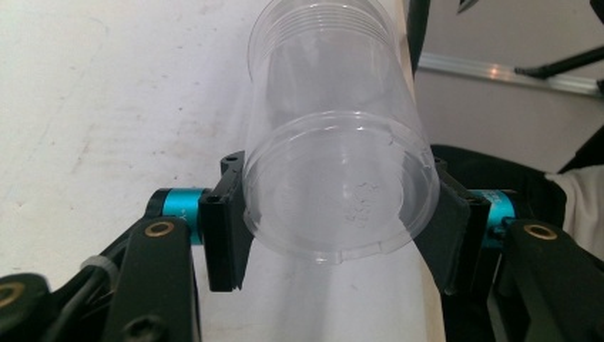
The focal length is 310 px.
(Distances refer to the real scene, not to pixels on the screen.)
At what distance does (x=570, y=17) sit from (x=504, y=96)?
718 millimetres

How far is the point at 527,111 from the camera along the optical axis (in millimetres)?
1108

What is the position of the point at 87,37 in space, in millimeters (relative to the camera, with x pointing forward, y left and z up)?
(313, 219, 136)

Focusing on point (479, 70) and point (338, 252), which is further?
point (479, 70)

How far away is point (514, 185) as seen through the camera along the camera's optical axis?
36.3cm

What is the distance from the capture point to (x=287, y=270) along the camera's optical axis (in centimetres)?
20.4

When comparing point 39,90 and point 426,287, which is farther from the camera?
point 39,90

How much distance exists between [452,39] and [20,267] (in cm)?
154.0

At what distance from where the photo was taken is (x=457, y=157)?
403 mm

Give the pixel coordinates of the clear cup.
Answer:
(335, 143)

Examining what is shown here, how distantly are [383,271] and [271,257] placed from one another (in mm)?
76

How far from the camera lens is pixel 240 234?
89mm

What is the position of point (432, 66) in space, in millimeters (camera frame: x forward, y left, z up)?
(1236, -522, 421)

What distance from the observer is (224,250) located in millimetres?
83

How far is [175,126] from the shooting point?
0.260m

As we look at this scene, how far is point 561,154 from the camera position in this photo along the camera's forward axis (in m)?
1.007

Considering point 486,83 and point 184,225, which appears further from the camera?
point 486,83

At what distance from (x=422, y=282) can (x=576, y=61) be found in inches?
56.56
